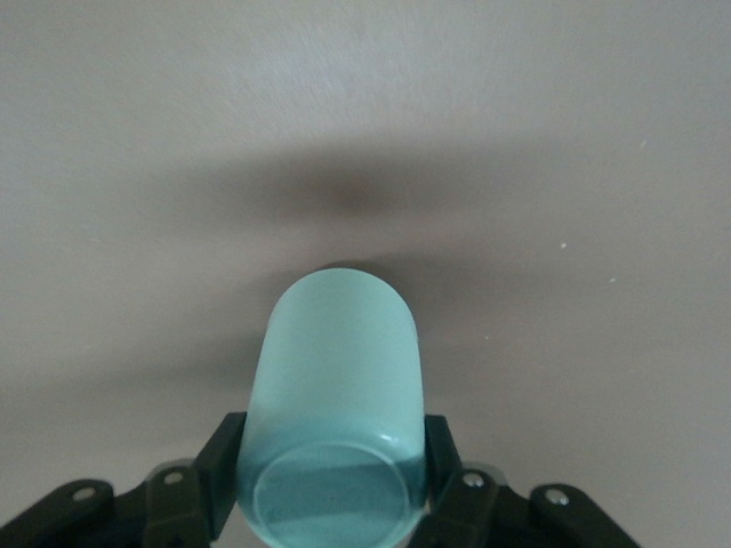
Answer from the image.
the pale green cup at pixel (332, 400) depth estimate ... 13.2 centimetres.
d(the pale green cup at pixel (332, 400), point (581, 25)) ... 17.5 centimetres.
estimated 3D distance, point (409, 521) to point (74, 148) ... 19.7 centimetres.
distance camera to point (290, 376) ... 14.6 centimetres.
